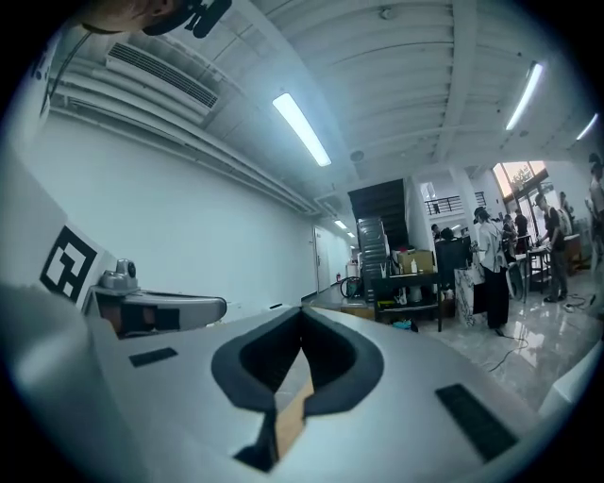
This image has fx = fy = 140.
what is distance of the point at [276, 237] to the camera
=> 2.736 m
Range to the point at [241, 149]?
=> 1.838 m
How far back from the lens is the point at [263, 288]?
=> 2.215 m
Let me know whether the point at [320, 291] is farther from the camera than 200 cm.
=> yes
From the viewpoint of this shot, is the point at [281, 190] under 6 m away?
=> yes
